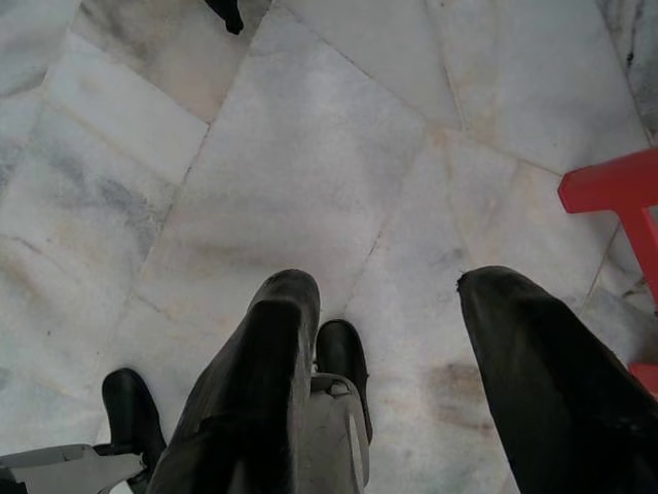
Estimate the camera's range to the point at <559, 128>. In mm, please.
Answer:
It's about 640 mm away.
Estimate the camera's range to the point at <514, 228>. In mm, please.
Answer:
It's about 639 mm away.
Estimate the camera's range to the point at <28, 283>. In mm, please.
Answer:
It's about 687 mm away.
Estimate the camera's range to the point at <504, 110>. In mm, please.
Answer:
It's about 646 mm away.
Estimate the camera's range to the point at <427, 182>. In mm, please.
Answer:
It's about 649 mm away.
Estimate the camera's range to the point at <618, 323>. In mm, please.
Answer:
It's about 627 mm away.
